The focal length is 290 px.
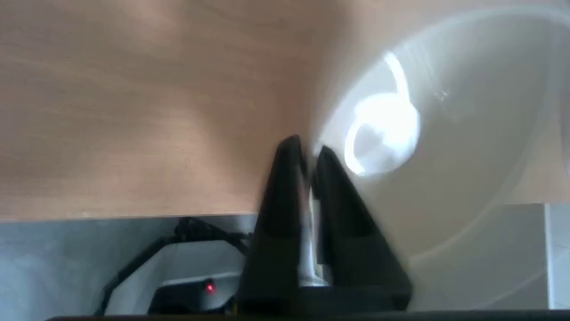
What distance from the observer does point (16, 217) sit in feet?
0.337

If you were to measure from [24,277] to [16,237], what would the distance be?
0.365 feet

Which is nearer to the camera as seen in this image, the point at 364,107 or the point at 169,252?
the point at 364,107

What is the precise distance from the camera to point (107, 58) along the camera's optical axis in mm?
115

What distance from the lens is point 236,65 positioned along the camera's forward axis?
0.146 meters

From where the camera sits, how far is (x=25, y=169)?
101 mm

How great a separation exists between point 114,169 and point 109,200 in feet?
0.042

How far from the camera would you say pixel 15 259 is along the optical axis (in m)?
0.685

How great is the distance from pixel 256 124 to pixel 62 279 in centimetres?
88.0

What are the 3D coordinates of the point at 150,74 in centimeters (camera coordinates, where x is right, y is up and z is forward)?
(-5.8, 3.9, 12.4)

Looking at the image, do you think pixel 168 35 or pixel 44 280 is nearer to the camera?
pixel 168 35

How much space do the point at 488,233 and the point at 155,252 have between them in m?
0.747

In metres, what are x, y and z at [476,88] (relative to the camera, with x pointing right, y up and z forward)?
(0.098, 0.038, 0.145)

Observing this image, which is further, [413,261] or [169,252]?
[169,252]

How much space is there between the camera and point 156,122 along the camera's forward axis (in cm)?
12.5

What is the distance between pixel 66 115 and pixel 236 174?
0.244 ft

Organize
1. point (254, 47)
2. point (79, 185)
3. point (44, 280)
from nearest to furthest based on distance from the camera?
point (79, 185)
point (254, 47)
point (44, 280)

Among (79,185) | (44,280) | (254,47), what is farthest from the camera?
(44,280)

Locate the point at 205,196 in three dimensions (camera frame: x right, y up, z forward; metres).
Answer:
(-0.038, -0.016, 0.140)

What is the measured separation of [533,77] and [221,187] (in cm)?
15.9

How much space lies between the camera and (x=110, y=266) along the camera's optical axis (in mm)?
789

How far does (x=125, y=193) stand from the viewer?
0.393ft

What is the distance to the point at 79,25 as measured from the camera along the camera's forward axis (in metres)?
0.110
